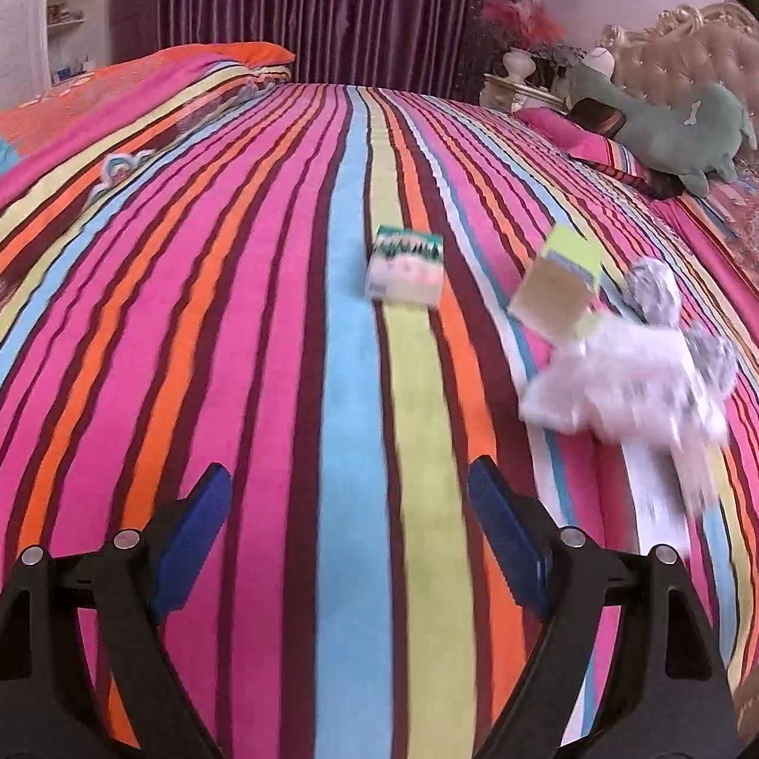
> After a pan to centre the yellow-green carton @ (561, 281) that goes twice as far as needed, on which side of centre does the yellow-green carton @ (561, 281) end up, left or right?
left
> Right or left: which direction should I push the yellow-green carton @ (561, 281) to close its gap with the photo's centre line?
left
